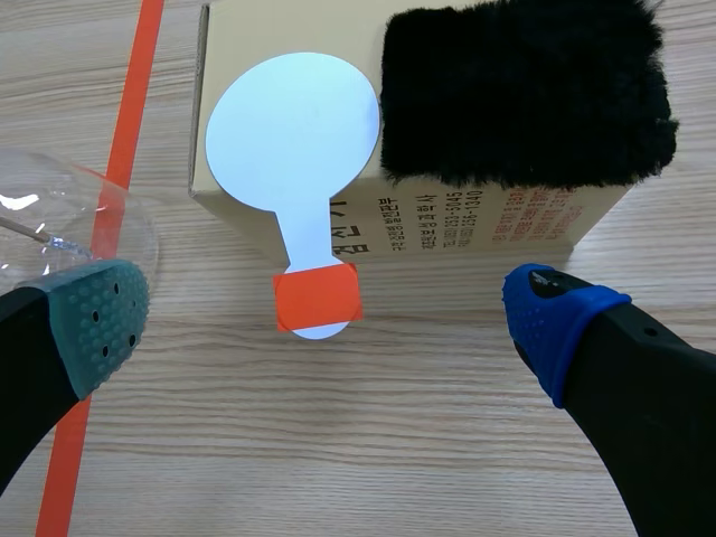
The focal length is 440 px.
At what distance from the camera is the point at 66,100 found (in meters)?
0.336

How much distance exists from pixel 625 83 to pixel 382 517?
0.226 metres

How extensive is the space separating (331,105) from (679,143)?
0.209 meters

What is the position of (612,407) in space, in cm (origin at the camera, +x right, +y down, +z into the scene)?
(4.4, 2.5, 7.7)

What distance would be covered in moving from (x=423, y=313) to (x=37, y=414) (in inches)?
7.79

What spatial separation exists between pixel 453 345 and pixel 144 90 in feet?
0.956

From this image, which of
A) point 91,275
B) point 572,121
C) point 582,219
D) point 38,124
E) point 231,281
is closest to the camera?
point 91,275

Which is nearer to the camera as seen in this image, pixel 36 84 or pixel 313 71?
pixel 313 71

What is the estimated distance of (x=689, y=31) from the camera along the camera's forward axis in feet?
0.878

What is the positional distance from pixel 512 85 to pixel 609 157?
4.0 cm

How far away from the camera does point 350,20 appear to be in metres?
0.186

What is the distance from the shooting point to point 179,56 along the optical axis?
0.331m

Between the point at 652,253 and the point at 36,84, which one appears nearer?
the point at 652,253

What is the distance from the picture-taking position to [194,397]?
26.1cm

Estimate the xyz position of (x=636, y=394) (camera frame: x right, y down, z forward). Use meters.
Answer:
(0.045, 0.021, 0.071)

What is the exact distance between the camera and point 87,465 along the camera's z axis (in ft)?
0.852

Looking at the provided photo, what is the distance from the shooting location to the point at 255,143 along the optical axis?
179 mm

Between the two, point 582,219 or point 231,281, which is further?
point 231,281

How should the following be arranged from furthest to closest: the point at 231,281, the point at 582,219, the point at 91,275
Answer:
the point at 231,281, the point at 582,219, the point at 91,275

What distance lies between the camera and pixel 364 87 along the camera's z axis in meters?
0.177

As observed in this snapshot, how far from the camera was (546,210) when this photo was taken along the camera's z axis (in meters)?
0.189

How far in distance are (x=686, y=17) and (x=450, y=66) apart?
21.9 cm

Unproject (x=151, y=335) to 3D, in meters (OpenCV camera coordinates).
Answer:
(-0.135, 0.044, 0.276)
